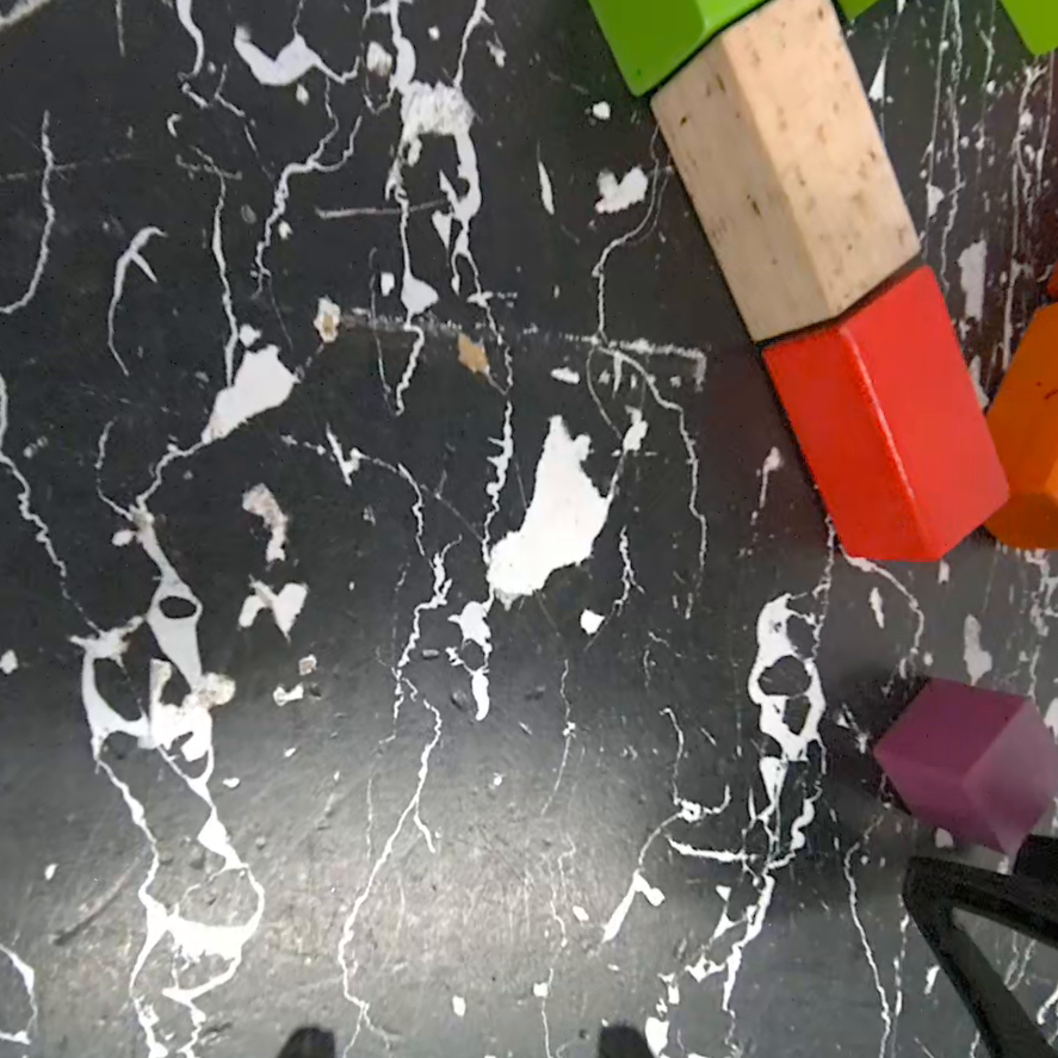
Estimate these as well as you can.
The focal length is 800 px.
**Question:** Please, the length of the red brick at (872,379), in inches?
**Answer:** About 2.3 inches, I think.

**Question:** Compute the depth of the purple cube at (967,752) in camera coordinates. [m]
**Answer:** 0.208 meters or so.

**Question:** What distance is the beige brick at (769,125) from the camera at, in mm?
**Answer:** Estimated at 166 millimeters.

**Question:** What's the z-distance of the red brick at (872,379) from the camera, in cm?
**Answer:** About 18.2 centimeters.

